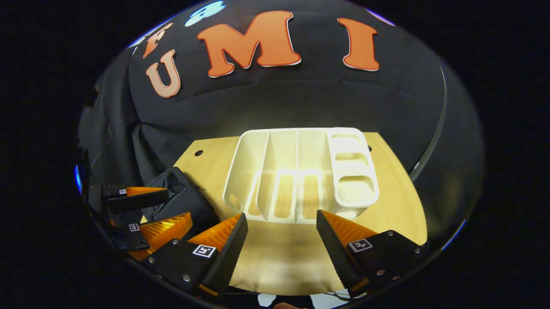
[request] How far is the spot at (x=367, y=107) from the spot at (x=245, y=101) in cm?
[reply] 50.0 cm or so.
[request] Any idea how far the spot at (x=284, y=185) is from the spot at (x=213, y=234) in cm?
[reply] It comes to 33.5 cm.
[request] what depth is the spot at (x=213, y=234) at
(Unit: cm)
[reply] That's 9.7 cm.
